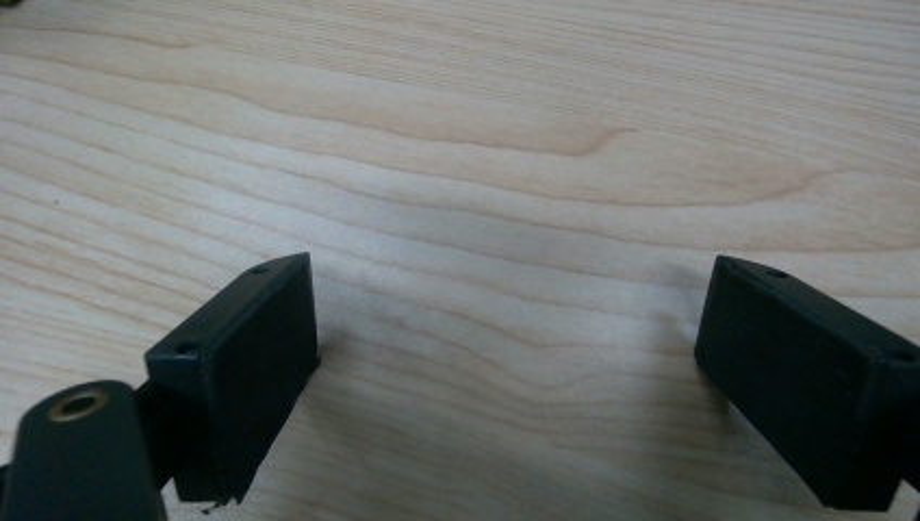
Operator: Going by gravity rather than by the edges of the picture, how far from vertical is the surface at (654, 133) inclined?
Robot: 90°.
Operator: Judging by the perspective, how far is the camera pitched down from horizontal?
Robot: 63°.
